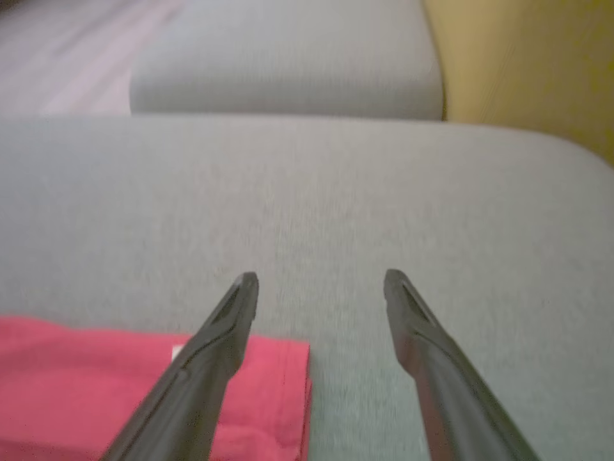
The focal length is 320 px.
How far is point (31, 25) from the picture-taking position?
1798 mm

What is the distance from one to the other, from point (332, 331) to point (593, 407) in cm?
16.9

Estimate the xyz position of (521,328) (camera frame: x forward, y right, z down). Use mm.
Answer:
(207, 149, 67)

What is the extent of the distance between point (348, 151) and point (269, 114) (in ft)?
0.883

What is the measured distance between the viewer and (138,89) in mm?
580

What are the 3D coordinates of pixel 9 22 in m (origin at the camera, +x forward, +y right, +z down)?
(1.869, -1.741, -1.217)

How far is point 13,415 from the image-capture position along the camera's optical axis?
0.542 ft

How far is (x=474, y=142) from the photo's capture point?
0.345 meters

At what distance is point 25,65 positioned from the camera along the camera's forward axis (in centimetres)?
146.2

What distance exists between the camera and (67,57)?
147.3cm

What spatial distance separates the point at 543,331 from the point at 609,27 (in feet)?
1.265

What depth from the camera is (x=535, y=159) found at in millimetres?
325

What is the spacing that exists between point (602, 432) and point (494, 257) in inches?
5.08

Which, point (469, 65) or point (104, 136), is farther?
point (469, 65)

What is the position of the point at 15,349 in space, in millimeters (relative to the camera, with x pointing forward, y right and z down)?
(187, -179, 73)

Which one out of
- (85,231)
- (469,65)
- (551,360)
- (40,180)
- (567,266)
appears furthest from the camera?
(469,65)

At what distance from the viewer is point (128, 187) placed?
0.305 metres

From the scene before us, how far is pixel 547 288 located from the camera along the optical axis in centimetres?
22.6

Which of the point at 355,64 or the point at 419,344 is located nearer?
the point at 419,344

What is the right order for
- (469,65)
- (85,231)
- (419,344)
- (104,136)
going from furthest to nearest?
(469,65) > (104,136) > (85,231) > (419,344)

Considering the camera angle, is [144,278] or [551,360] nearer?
[551,360]

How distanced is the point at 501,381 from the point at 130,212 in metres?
0.316

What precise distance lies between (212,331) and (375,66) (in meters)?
0.546
